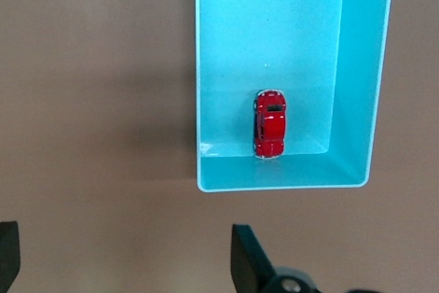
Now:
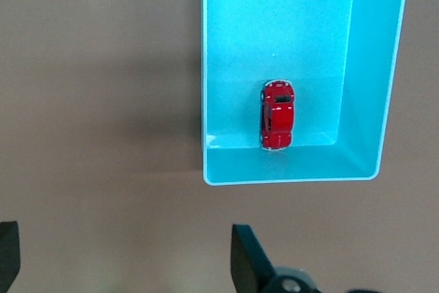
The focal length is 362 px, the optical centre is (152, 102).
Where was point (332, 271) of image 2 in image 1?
[326, 278]
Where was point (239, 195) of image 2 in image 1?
[233, 203]
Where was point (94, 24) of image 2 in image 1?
[92, 36]
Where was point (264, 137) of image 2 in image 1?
[257, 145]
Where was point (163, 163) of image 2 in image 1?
[159, 171]
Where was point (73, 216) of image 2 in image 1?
[70, 224]
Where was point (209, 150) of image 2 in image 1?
[203, 158]
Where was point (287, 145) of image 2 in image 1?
[280, 153]
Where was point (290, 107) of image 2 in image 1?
[282, 116]
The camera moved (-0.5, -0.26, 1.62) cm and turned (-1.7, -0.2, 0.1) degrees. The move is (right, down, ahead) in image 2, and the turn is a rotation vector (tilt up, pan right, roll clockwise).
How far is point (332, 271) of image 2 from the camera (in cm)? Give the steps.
In image 1: (326, 278)
Lens distortion: small
With the camera's turn undone = (326, 278) rotated by (1.7, 0.2, -0.1) degrees = (325, 265)
Disparity in x = 325 - 332 = -7 px, too small to triangulate
Depth ≈ 65.4 cm
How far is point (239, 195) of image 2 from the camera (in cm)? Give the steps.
In image 1: (233, 203)
Lens distortion: small
With the camera's turn undone = (233, 203) rotated by (1.7, 0.2, -0.1) degrees = (234, 191)
Disparity in x = 234 - 239 = -5 px, too small to triangulate
Depth ≈ 61.4 cm
